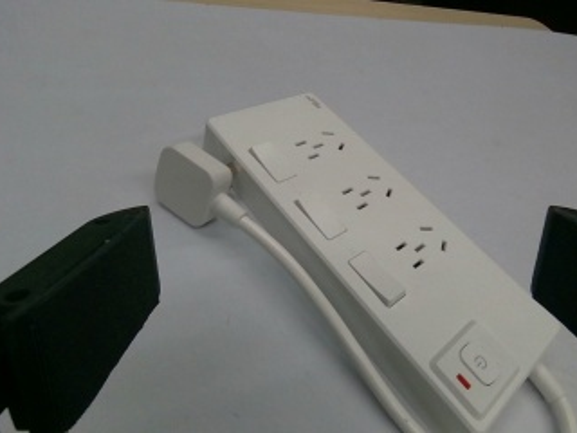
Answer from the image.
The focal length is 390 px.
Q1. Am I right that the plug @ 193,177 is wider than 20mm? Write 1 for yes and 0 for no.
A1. 1

